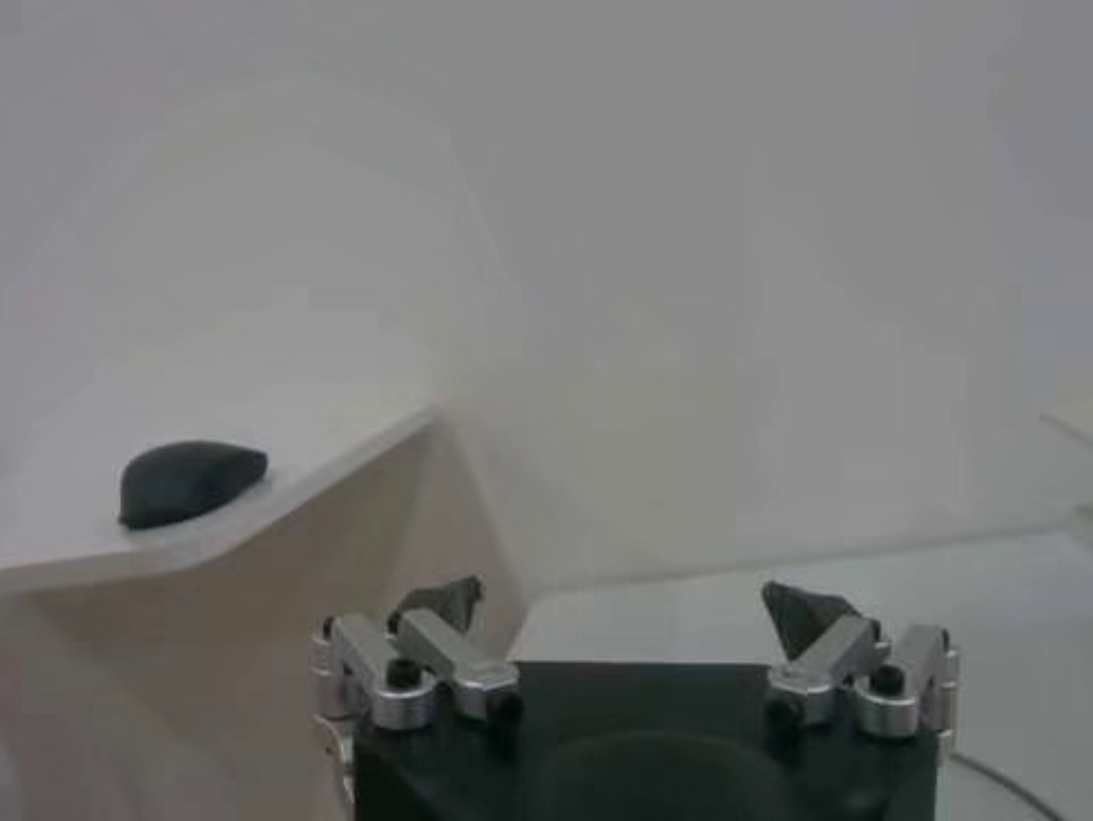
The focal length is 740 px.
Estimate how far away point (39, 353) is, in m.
0.751
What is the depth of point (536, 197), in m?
0.637
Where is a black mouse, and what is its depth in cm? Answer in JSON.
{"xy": [184, 478], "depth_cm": 42.9}
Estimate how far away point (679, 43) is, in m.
0.589
